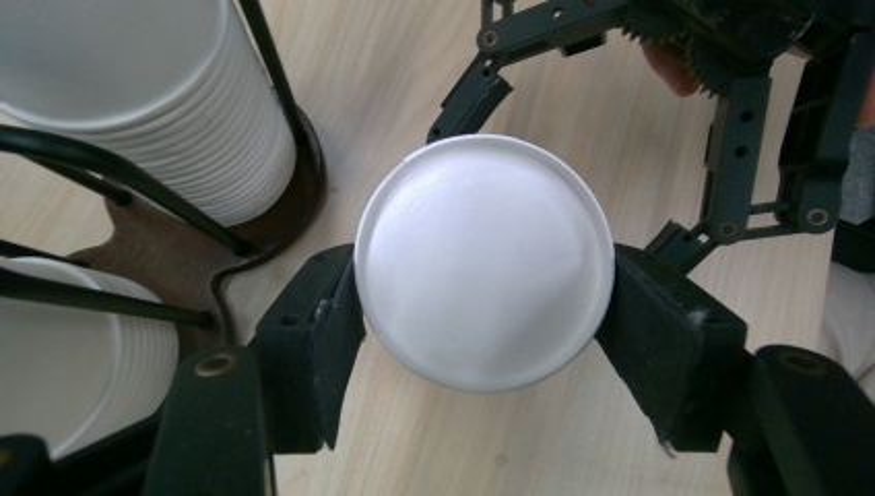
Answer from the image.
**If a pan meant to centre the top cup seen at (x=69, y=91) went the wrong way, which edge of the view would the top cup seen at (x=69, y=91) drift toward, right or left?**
left

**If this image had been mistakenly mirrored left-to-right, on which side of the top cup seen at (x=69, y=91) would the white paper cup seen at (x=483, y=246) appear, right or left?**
left

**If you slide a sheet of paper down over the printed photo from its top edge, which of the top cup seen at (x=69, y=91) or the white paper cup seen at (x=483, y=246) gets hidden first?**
the top cup

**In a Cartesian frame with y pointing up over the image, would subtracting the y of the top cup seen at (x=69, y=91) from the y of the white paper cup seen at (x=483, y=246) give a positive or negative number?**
negative

